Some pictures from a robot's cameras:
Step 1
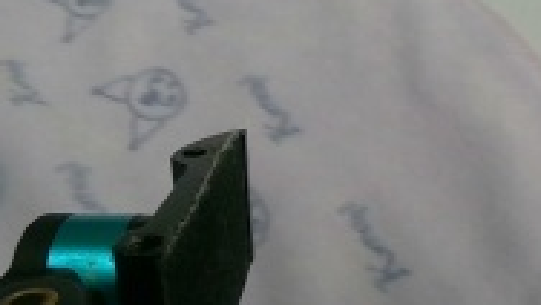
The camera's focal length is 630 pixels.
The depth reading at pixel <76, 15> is 22.8 cm.
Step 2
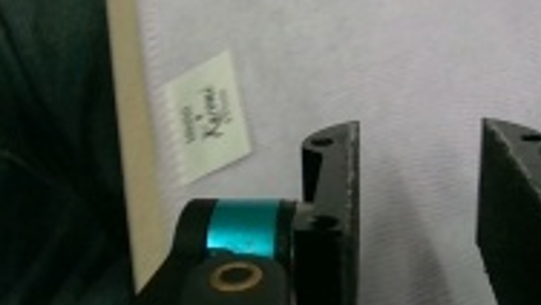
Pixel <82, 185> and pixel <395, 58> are 21.1 cm apart.
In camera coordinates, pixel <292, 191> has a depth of 13.1 cm.
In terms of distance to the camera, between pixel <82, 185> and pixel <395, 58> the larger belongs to pixel <82, 185>.
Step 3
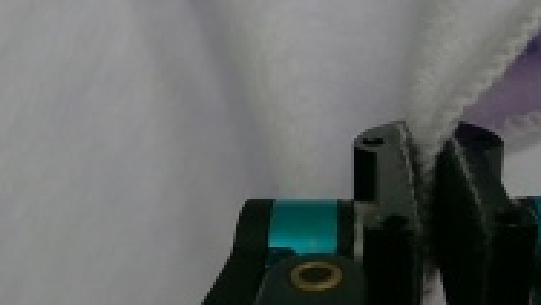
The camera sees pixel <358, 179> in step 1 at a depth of 18.0 cm.
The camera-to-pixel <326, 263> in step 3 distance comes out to 7.3 cm.
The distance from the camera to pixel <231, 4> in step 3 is 20.9 cm.
